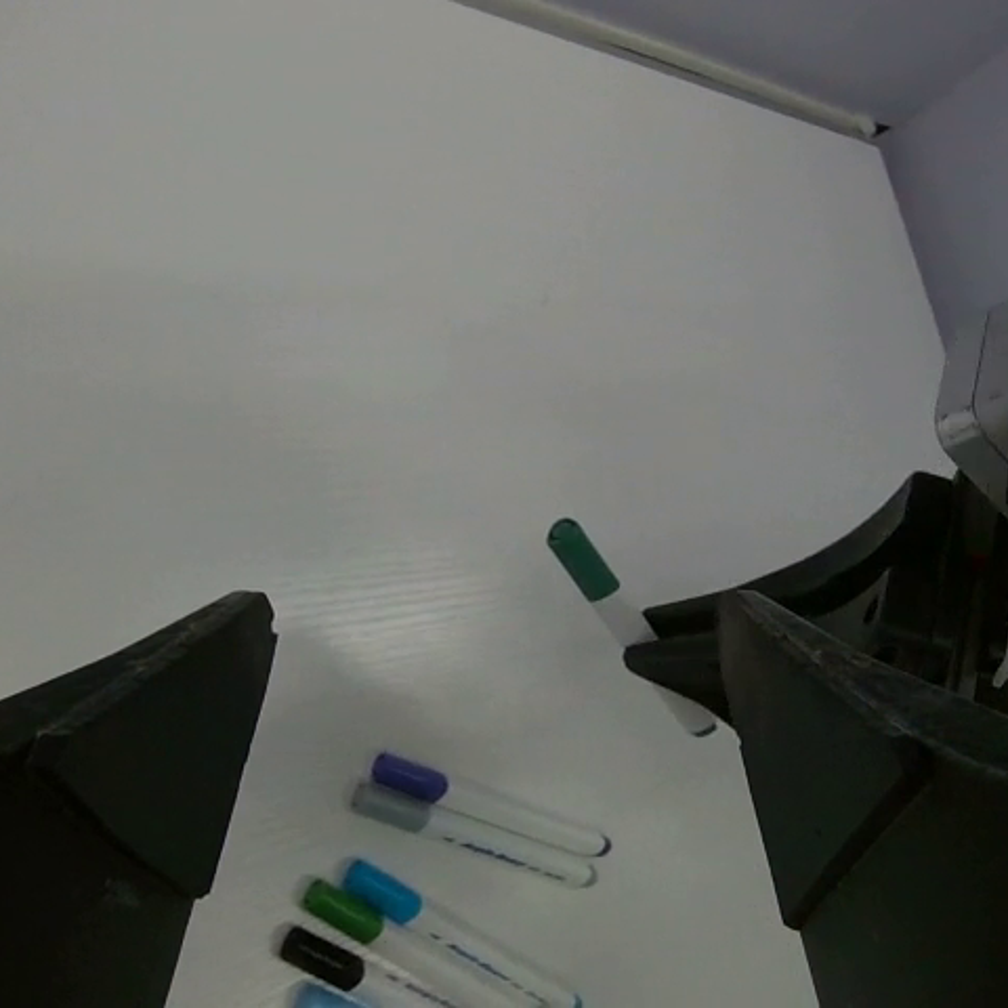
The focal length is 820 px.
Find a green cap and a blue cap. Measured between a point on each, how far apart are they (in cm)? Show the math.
Green cap: at (330, 904), depth ≈ 30.2 cm
Blue cap: at (372, 883), depth ≈ 31.4 cm
Gap in the image plane ≈ 1.4 cm
Depth gap = 31.4 − 30.2 = 1.2 cm
Total distance = √(gap in the image plane² + depth gap²) = √(1.4² + 1.2²) = 1.8 cm
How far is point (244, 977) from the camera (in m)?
0.285
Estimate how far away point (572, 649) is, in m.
0.404
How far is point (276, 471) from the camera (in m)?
0.342
